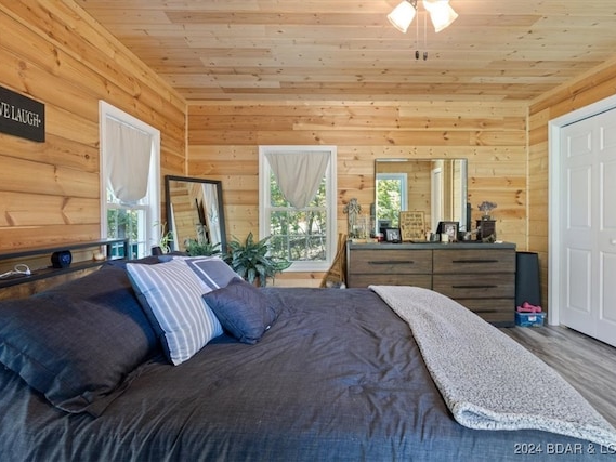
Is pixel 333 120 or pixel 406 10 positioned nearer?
pixel 406 10

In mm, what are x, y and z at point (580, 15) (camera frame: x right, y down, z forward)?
(1822, -1438, 2175)

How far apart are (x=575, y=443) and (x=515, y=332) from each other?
2850 mm

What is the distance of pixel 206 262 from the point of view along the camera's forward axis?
179cm

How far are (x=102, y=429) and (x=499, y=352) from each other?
4.10 ft

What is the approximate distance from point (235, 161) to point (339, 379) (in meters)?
3.28

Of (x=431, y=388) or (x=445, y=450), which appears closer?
(x=445, y=450)

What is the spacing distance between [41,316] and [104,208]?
5.06 feet

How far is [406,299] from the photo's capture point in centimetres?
198

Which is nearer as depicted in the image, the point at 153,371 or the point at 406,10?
the point at 153,371

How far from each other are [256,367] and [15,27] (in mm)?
2003

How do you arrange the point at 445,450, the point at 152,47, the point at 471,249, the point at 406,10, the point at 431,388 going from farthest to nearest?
the point at 471,249 > the point at 152,47 > the point at 406,10 > the point at 431,388 > the point at 445,450

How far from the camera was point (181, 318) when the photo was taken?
127cm

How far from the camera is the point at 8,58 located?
1.67 meters

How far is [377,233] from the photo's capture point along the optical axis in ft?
12.6

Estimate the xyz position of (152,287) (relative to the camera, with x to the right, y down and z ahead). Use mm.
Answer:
(-575, 209, 1277)

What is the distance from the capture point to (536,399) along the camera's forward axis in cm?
88

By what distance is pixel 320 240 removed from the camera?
156 inches

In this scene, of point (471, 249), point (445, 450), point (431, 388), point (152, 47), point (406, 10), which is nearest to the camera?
point (445, 450)

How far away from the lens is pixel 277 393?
961 mm

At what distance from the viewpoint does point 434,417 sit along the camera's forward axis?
857 millimetres

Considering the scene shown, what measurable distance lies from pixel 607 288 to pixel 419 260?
160cm

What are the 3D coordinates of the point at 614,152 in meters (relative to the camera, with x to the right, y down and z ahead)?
(2.61, -0.67, 2.76)
